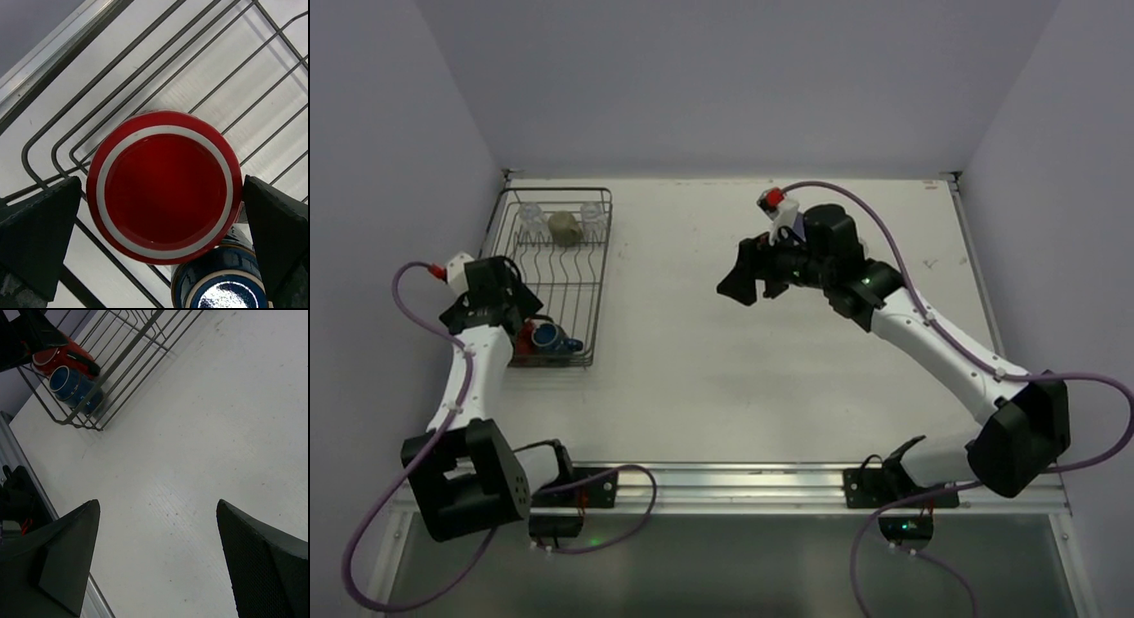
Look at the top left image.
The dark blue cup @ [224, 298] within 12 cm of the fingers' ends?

Yes

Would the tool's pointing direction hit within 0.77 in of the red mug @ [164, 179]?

Yes

